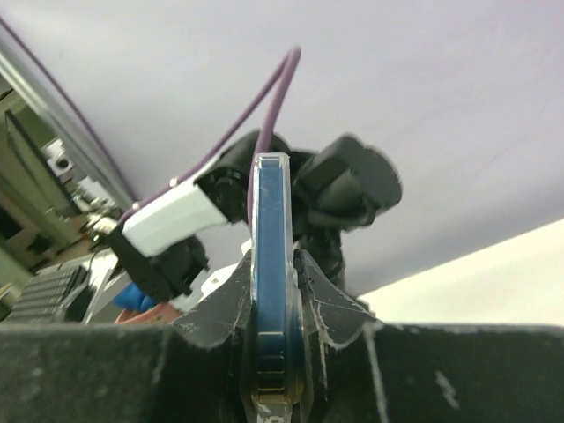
[INFO] the spot at <264, 75> z distance from camera: 27.0 in
[INFO] far object the phone near <271, 256> vs the spot at <216, 267>: The spot at <216, 267>
[INFO] camera depth of the spot at <387, 239>: 32.8 in
[INFO] closer one (the spot at <510, 168>, the spot at <259, 254>): The spot at <259, 254>
[INFO] distance camera to the spot at <318, 186>: 12.2 in
[INFO] the spot at <420, 226> distance from viewpoint: 31.8 in
[INFO] the phone near <271, 256> distance from the spot at <264, 75>: 25.2 in
[INFO] range the spot at <216, 267> to the spot at <259, 254>: 33.4 in
